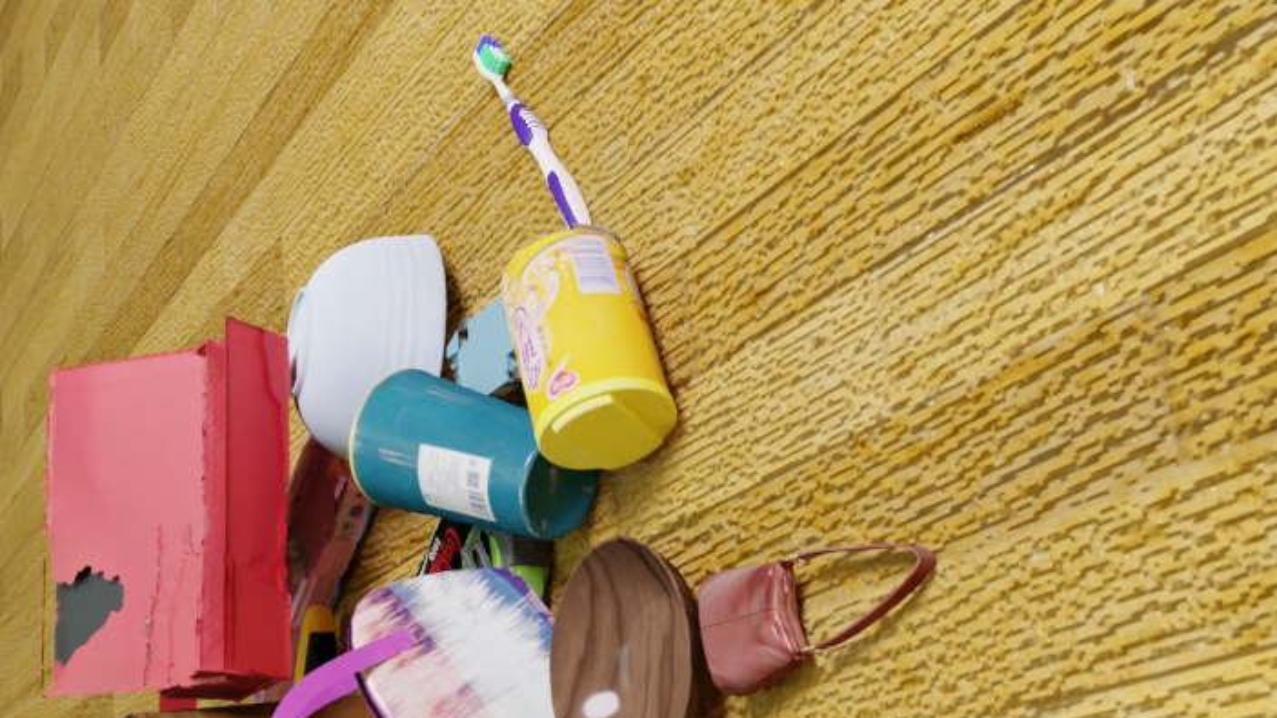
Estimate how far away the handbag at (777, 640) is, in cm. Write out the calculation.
Edges: (697, 622), (936, 566)
Real size across the line of sight ~ 9.9 cm
Apparent size = sqrt((936 - 697)**2 + (622 - 566)**2) = 245 px
Focal length ~ 1670 px
Distance = focal length * real size / apparent size = 1670 * 9.9 / 245 = 67.5 cm
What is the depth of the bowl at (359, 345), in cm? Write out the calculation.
Edges: (345, 247), (345, 457)
Real size across the line of sight ~ 12.9 cm
Apparent size = 457 - 247 = 210 px
Distance = focal length * real size / apparent size = 1670 * 12.9 / 210 = 102.6 cm
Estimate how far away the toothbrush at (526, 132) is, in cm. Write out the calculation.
Edges: (479, 38), (579, 226)
Real size across the line of sight ~ 11.8 cm
Apparent size = sqrt((579 - 479)**2 + (226 - 38)**2) = 213 px
Distance = focal length * real size / apparent size = 1670 * 11.8 / 213 = 92.5 cm
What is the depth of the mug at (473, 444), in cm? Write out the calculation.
Edges: (351, 428), (598, 482)
Real size across the line of sight ~ 13.2 cm
Apparent size = sqrt((598 - 351)**2 + (482 - 428)**2) = 253 px
Distance = focal length * real size / apparent size = 1670 * 13.2 / 253 = 87.1 cm
